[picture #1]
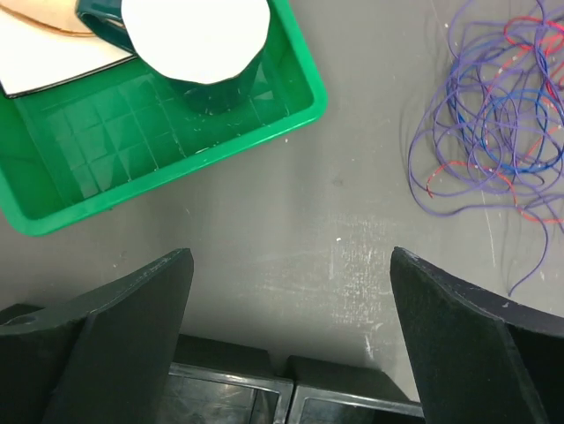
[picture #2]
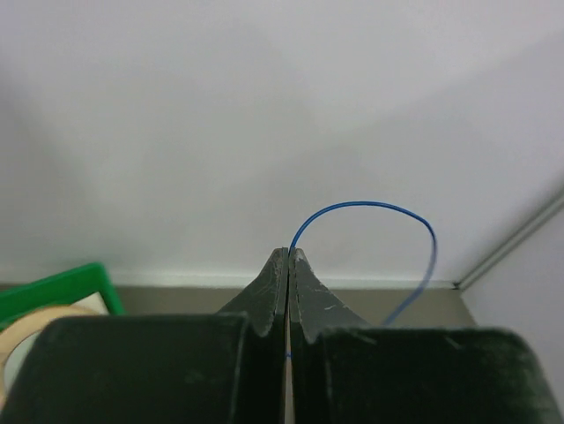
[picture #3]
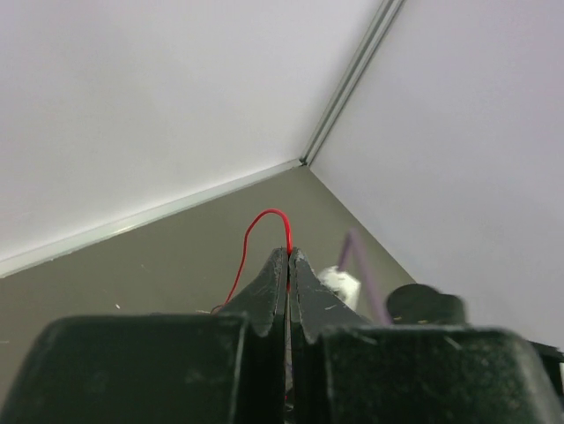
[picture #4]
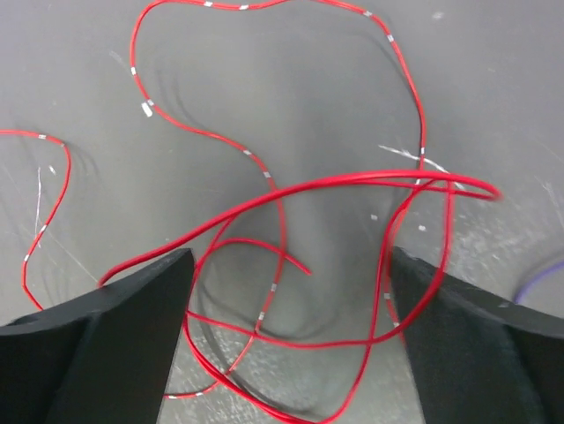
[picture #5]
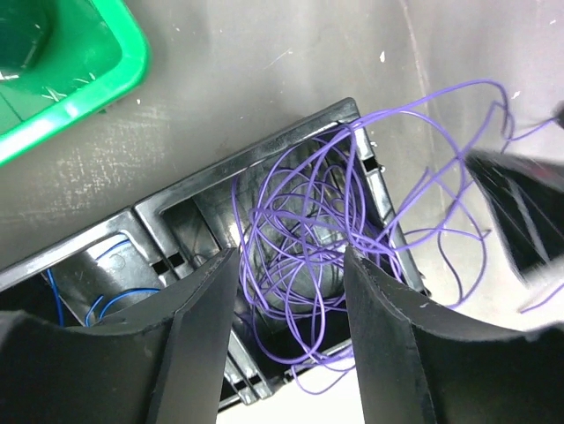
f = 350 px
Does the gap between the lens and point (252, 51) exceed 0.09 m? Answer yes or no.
yes
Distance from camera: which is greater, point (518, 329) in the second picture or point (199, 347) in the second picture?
point (518, 329) in the second picture
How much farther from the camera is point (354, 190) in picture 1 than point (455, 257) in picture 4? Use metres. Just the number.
0.190
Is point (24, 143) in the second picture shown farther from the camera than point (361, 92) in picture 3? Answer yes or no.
no
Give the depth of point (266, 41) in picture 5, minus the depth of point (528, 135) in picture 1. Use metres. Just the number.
-0.140
